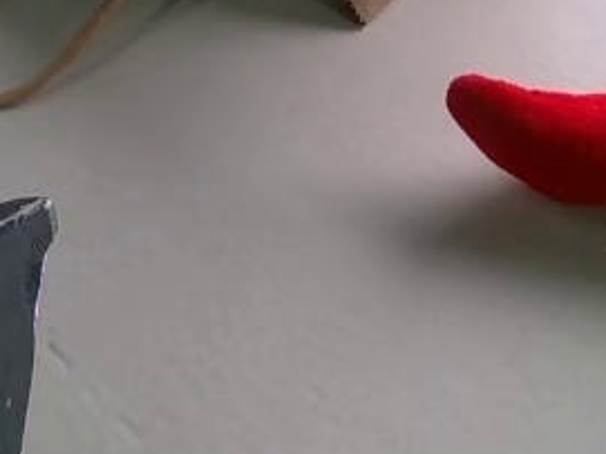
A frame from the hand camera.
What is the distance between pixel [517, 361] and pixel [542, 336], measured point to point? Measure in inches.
Approx. 0.3 in

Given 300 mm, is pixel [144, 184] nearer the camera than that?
Yes

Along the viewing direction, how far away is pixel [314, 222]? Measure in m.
Approx. 0.207 m

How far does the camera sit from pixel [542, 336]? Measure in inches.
Approx. 7.5 in

